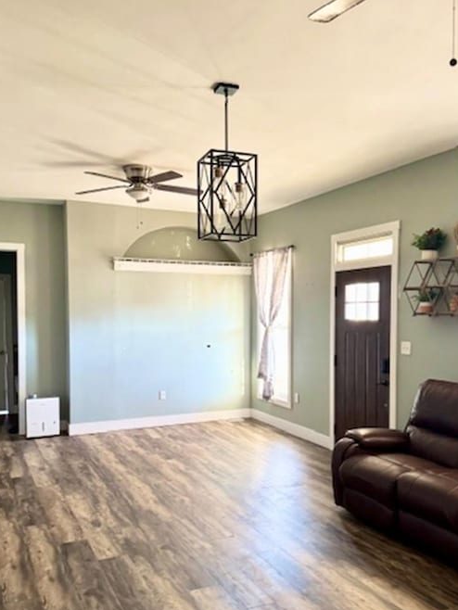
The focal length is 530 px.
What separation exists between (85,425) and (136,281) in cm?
198

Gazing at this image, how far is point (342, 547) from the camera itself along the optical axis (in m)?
3.40

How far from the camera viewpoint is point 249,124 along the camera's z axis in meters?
4.03

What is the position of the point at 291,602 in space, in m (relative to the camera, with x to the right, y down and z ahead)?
(0.33, 1.58, 2.76)

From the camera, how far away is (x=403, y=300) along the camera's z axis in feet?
16.2

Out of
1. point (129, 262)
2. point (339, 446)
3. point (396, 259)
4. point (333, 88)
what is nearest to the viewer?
point (333, 88)

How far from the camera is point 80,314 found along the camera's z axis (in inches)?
268

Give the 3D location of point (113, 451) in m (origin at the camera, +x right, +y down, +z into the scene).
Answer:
(-1.29, 1.63, 5.93)

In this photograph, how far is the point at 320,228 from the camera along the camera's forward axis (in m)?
6.22

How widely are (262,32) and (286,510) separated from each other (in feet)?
10.7

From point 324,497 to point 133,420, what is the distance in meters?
3.42

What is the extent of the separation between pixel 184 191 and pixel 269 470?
277cm

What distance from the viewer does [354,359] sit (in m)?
5.57

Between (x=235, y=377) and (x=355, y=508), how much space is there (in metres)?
4.08

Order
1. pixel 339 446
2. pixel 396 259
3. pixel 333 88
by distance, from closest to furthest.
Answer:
pixel 333 88 < pixel 339 446 < pixel 396 259

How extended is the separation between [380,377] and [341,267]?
132cm

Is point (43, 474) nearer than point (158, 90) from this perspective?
No

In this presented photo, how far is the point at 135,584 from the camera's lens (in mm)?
2976

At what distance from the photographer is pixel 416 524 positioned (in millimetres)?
3241

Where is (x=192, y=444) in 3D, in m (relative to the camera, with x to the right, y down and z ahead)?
(-0.43, 1.64, 6.20)

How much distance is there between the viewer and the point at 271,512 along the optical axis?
404cm

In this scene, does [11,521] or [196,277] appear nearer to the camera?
[11,521]

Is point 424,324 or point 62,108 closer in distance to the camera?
point 62,108
